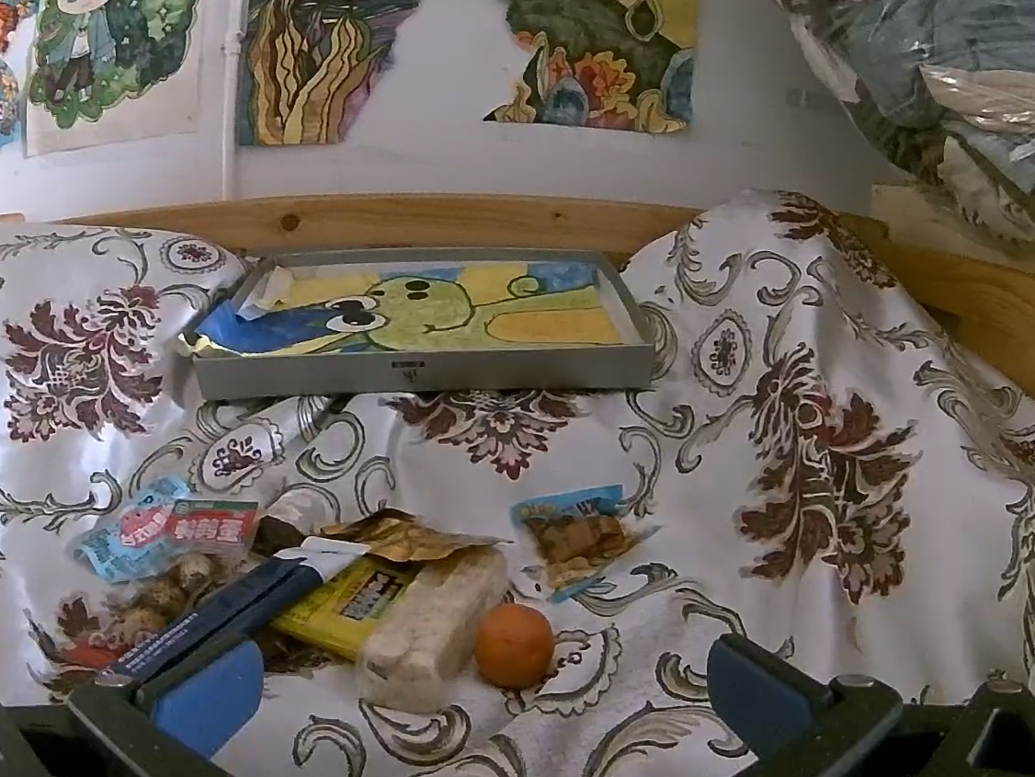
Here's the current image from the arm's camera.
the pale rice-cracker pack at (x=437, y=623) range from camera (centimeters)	29.4
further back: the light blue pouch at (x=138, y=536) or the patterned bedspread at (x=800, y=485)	light blue pouch
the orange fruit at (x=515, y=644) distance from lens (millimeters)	294
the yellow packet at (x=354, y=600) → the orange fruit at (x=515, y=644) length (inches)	3.6
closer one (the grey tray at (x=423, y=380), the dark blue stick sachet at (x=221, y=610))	dark blue stick sachet
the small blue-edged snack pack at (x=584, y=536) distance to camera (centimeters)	40.3
